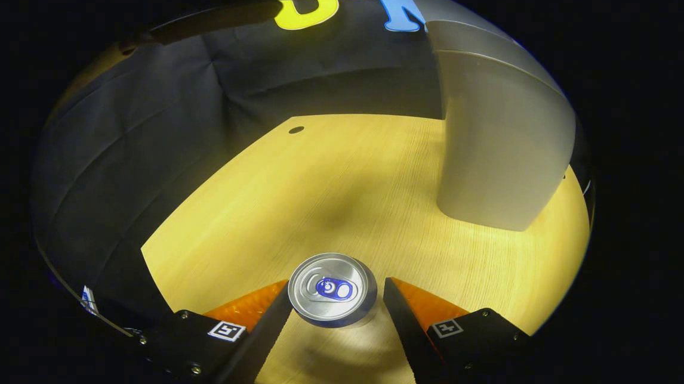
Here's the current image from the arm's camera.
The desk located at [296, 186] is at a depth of 341 millimetres.
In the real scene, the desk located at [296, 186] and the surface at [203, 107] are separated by 706 millimetres, point to point.
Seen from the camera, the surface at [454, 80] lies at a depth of 119 millimetres.
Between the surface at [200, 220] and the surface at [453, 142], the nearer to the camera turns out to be the surface at [453, 142].
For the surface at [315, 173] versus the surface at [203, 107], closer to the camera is the surface at [315, 173].
